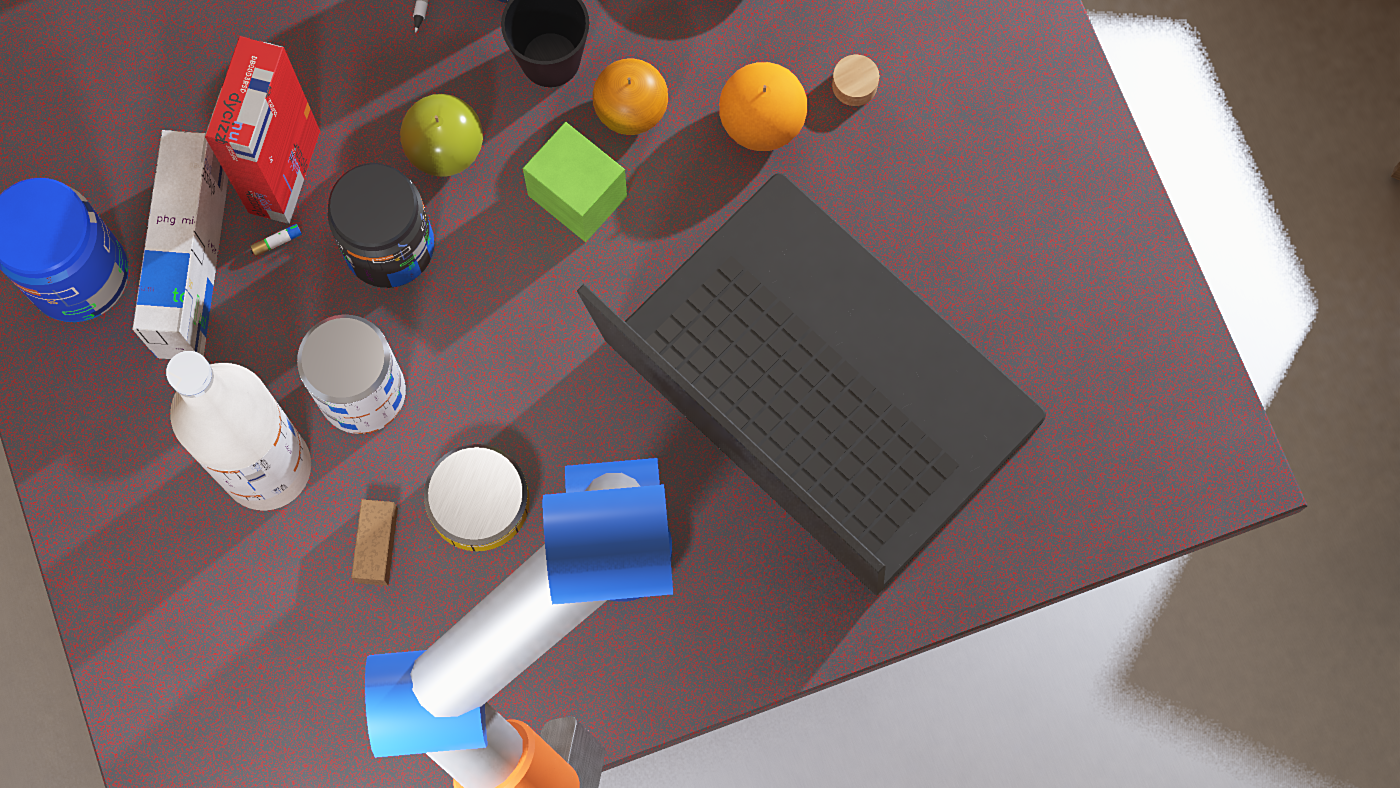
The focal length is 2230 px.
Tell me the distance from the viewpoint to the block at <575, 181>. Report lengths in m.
I'd say 1.85 m.
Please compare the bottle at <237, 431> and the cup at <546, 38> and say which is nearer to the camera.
The bottle is closest.
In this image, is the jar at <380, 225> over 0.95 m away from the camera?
yes
